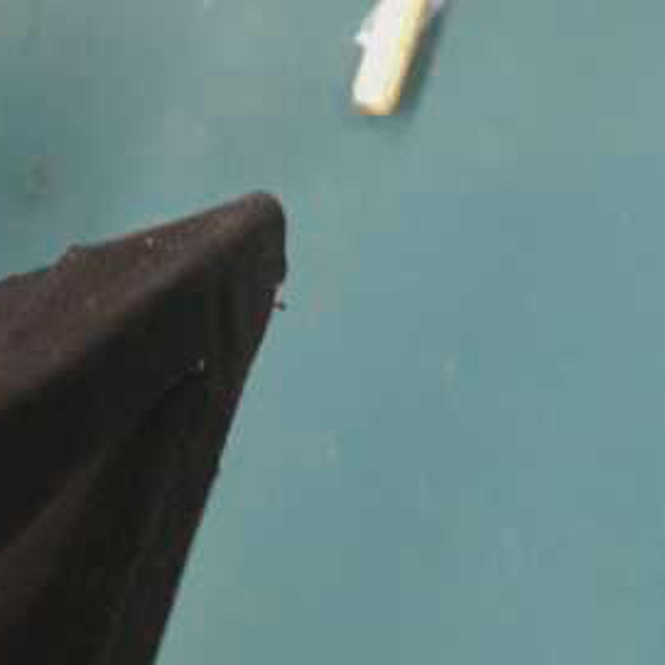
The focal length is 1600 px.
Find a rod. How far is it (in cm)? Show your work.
Position in the image: (393, 40)
Edges: (359, 27), (422, 54)
Size in the image = √((422 - 359)² + (54 - 27)²) = 69 px
Real size ≈ 1.3 cm
Distance from the camera = focal length × real size / size in the image = 1600 × 1.3 / 69 = 30.1 cm
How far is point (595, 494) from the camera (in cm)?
28.2
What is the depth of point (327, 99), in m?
0.289
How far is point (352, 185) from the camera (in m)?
0.287
